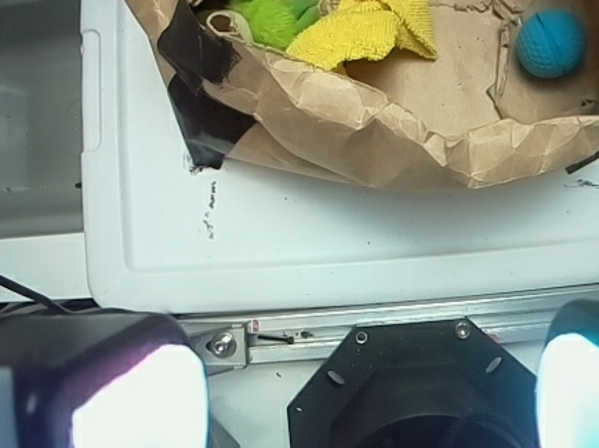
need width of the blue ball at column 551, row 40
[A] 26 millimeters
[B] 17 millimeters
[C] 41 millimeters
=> C
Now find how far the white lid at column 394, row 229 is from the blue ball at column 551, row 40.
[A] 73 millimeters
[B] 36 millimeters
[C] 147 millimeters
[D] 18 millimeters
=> C
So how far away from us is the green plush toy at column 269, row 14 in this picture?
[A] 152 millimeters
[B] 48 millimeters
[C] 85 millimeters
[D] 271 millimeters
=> D
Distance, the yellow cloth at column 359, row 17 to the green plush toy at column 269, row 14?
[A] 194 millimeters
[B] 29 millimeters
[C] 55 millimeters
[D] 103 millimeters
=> C
